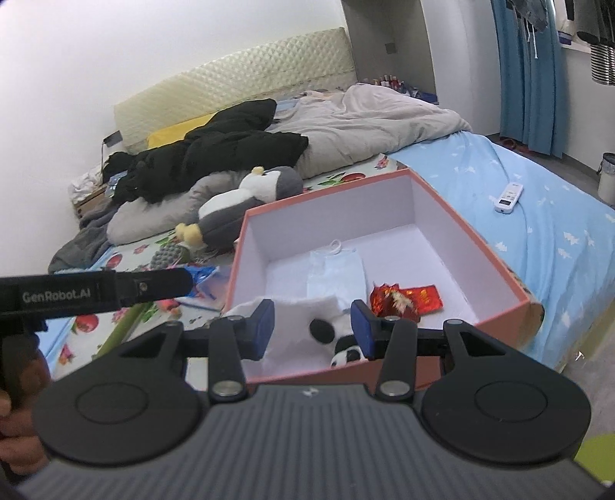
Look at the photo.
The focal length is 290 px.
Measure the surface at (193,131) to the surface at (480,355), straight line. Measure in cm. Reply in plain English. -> Going straight from the surface at (193,131) to the surface at (480,355) covers 113.2 centimeters.
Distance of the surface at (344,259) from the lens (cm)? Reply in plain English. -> The surface at (344,259) is at a depth of 50.2 centimeters.
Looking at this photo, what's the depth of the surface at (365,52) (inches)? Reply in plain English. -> The z-distance from the camera to the surface at (365,52) is 71.4 inches.
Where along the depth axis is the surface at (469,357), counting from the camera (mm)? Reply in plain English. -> From where the picture was taken, the surface at (469,357) is about 68 millimeters away.
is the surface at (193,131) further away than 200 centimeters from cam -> no
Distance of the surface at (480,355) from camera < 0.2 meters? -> yes
